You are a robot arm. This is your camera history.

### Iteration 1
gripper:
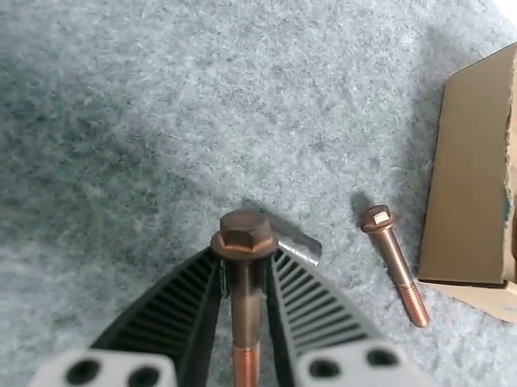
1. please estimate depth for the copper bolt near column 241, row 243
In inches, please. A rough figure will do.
Seen from the camera, the copper bolt near column 241, row 243 lies at a depth of 4 inches.

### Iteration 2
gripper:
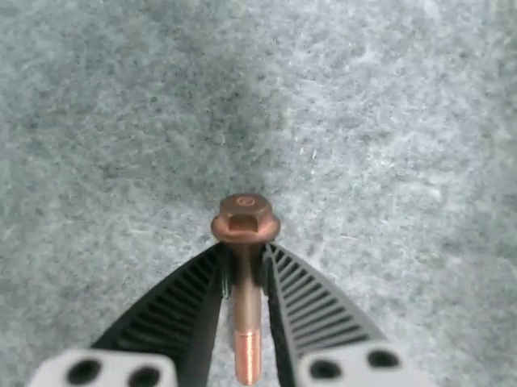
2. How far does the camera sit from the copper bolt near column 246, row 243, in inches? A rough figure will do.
The distance from the camera to the copper bolt near column 246, row 243 is 5 inches.
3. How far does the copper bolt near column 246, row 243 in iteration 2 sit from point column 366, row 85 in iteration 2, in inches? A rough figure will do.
The direct distance between point column 366, row 85 in iteration 2 and the copper bolt near column 246, row 243 in iteration 2 works out to 3 inches.

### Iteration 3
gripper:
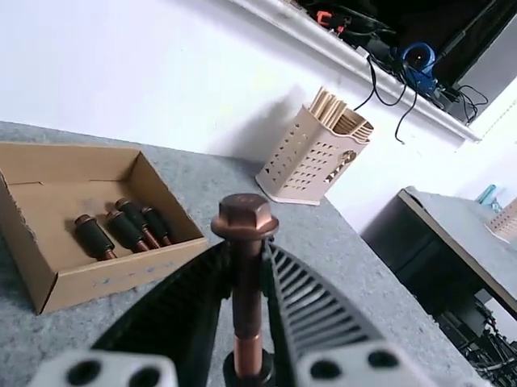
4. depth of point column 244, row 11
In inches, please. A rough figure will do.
The photo places point column 244, row 11 at a depth of 19 inches.
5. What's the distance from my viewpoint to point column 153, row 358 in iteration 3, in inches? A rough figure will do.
The depth of point column 153, row 358 in iteration 3 is 3 inches.
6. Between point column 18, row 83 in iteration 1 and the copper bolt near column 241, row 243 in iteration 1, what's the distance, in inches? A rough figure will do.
From point column 18, row 83 in iteration 1 to the copper bolt near column 241, row 243 in iteration 1 it is 4 inches.
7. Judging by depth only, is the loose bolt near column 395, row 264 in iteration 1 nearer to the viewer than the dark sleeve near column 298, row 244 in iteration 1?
no
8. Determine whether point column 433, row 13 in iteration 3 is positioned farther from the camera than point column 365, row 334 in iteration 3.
yes
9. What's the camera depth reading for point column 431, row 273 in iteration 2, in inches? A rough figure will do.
In camera coordinates, point column 431, row 273 in iteration 2 has a depth of 6 inches.
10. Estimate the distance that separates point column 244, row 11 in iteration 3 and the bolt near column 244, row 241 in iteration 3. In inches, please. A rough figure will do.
Point column 244, row 11 in iteration 3 and the bolt near column 244, row 241 in iteration 3 sit about 18 inches from each other.
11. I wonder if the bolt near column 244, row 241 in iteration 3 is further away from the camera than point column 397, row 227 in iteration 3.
no
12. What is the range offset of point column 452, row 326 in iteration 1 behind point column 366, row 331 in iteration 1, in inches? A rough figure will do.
The difference in camera distance, point column 452, row 326 in iteration 1 minus point column 366, row 331 in iteration 1, is 6 inches.
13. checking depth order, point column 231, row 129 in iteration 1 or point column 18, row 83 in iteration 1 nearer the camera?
Point column 231, row 129 in iteration 1 and point column 18, row 83 in iteration 1 differ in depth, and the closer of them is point column 18, row 83 in iteration 1.
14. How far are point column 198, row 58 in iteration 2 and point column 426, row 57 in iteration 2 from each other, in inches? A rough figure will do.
The real-world distance between point column 198, row 58 in iteration 2 and point column 426, row 57 in iteration 2 is approximately 4 inches.
